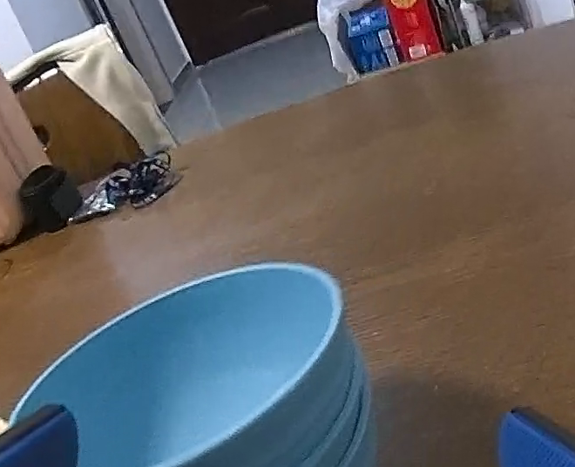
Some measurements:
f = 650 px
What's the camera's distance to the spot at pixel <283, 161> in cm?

about 68 centimetres

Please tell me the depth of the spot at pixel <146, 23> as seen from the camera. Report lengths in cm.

about 468 centimetres

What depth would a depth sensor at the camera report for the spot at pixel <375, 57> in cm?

about 212 centimetres

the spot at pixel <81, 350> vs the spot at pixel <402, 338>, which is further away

the spot at pixel <402, 338>

